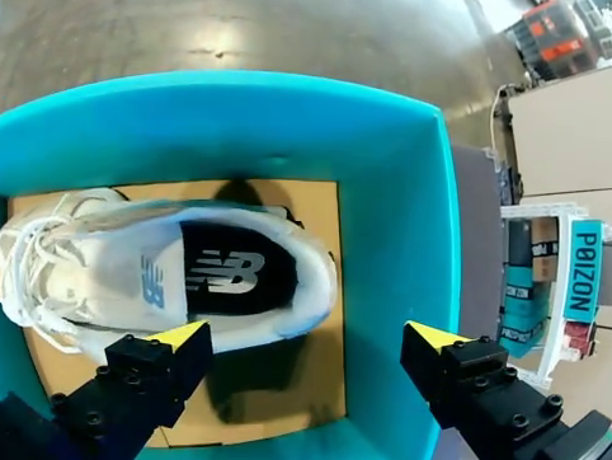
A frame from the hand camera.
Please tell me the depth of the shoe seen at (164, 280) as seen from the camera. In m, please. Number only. 0.122
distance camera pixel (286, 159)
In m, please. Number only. 0.185
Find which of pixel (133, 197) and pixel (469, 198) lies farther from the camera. pixel (469, 198)
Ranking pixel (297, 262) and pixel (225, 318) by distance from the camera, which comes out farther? pixel (225, 318)
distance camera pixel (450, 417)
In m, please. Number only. 0.060
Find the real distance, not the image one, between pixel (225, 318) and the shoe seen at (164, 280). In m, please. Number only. 0.053
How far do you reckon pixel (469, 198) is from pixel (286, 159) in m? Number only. 0.294
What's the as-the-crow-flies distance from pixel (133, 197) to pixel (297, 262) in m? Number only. 0.163
